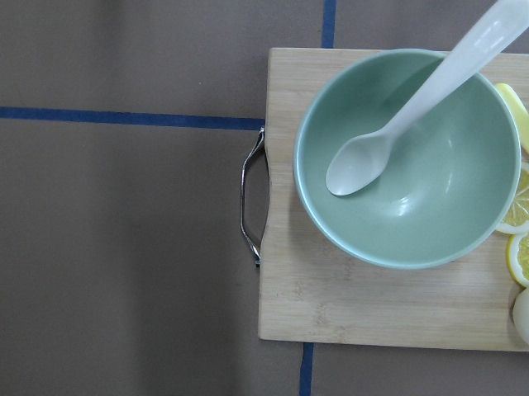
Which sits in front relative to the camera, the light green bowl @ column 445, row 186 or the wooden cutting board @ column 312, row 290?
The light green bowl.
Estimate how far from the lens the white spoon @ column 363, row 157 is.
27.2 centimeters.
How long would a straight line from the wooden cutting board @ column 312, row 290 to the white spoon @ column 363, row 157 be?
11.7 centimeters.
